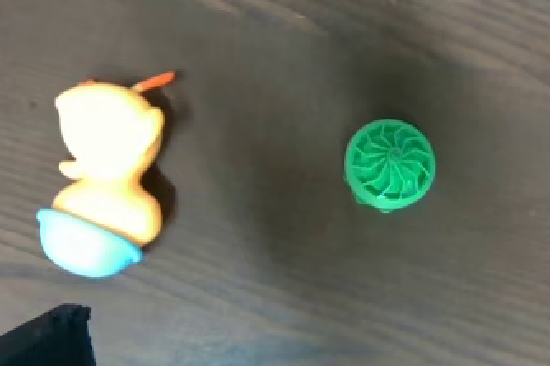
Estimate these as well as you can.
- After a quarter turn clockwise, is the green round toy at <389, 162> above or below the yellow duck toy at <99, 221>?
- Below
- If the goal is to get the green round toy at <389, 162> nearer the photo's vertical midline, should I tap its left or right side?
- Right
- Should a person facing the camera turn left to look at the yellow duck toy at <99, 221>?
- No
